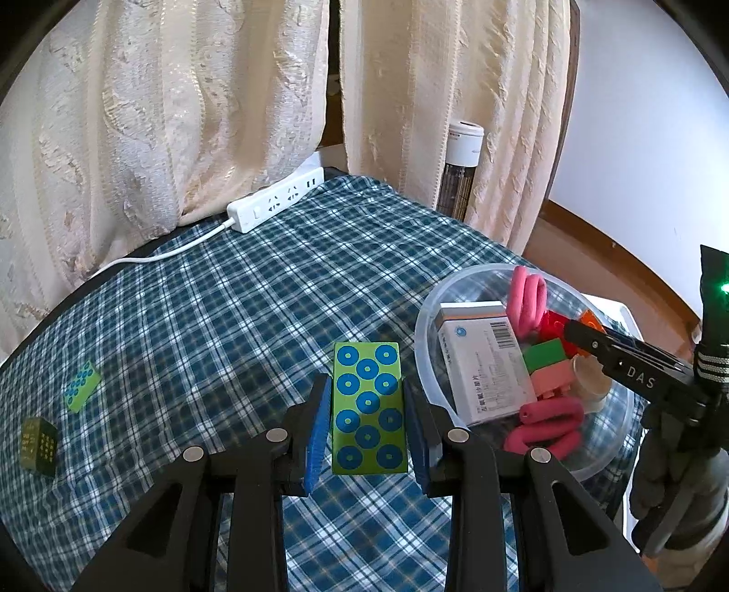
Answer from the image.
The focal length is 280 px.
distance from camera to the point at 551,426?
0.164 meters
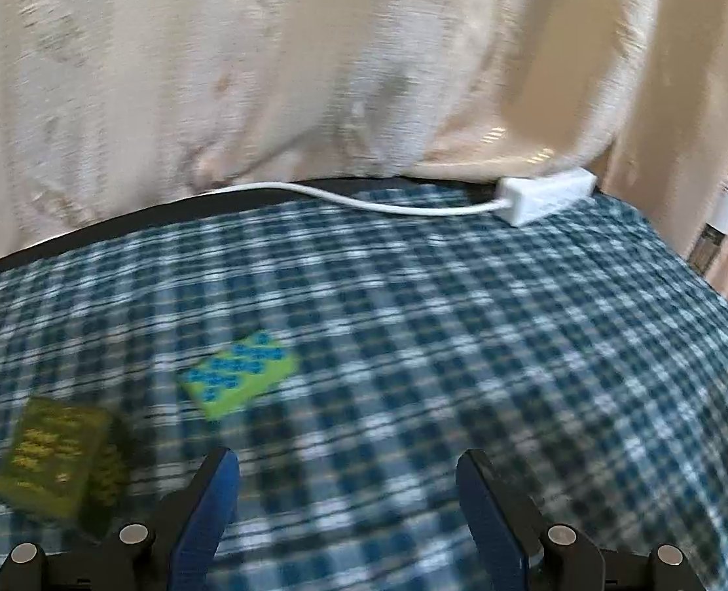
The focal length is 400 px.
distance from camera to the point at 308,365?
0.238 meters
